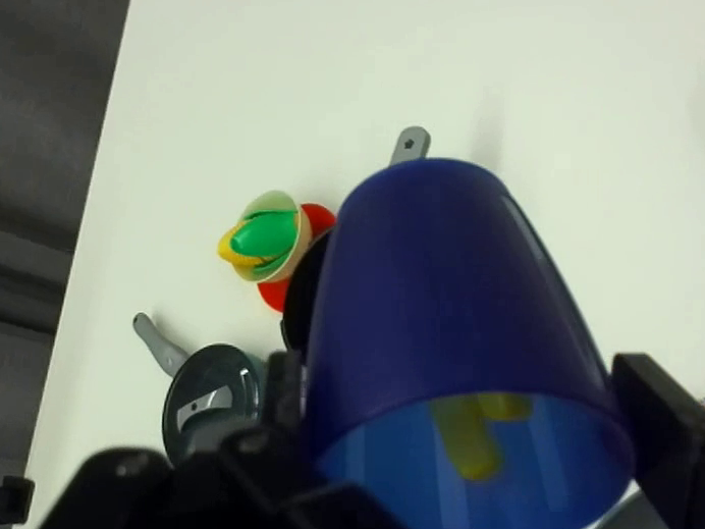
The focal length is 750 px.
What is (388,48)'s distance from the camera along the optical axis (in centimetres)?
66.8

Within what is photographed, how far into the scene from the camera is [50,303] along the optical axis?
4.069 ft

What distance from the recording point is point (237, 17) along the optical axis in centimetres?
81.0

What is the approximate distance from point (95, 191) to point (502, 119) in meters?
0.510

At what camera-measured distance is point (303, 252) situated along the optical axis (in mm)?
588

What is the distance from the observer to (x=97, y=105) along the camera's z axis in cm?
137.4

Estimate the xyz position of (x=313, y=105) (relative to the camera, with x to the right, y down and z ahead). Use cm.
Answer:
(-3.7, -14.7, 70.0)

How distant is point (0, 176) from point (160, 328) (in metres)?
0.657

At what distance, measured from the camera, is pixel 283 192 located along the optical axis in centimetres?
63.1

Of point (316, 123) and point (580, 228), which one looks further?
point (316, 123)

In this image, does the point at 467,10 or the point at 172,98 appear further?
the point at 172,98

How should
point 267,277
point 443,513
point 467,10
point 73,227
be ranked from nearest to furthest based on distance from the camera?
point 443,513
point 267,277
point 467,10
point 73,227

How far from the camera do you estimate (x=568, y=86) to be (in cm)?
55.4

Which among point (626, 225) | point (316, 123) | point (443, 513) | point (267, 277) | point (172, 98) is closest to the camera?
point (443, 513)

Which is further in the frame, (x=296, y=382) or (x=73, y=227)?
(x=73, y=227)

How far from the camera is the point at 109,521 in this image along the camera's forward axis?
98 mm

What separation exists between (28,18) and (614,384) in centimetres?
136.8

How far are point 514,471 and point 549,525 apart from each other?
0.049 ft

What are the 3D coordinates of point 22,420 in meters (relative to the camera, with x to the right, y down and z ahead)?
(-0.549, 0.260, 1.209)

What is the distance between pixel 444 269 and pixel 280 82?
2.014 feet

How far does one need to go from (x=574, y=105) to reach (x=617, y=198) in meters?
0.083

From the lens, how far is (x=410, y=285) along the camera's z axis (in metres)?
0.154

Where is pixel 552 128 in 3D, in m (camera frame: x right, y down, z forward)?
(0.143, -0.097, 0.550)
